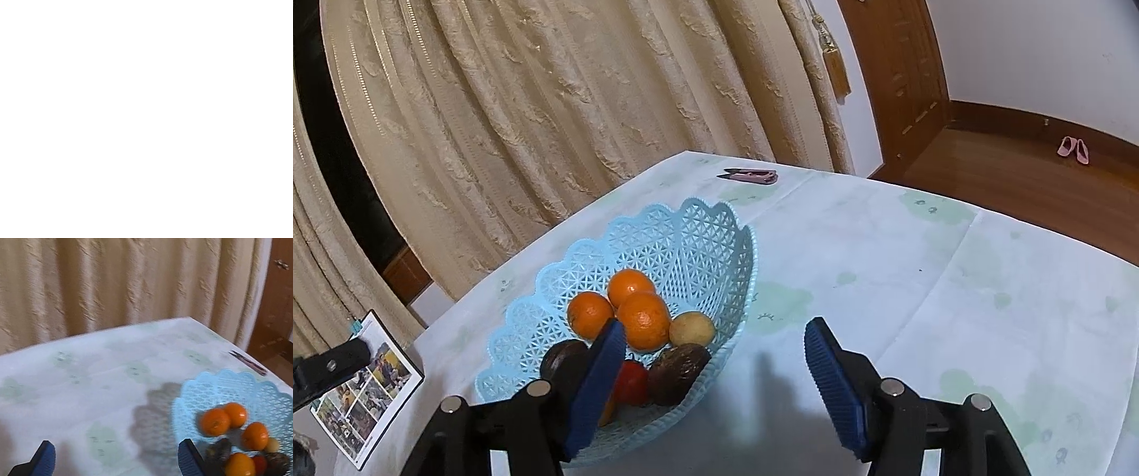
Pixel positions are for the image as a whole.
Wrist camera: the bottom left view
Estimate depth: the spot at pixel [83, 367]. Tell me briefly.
Looking through the camera, the spot at pixel [83, 367] is about 0.385 m away.
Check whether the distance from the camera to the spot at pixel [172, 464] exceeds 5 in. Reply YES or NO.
YES.
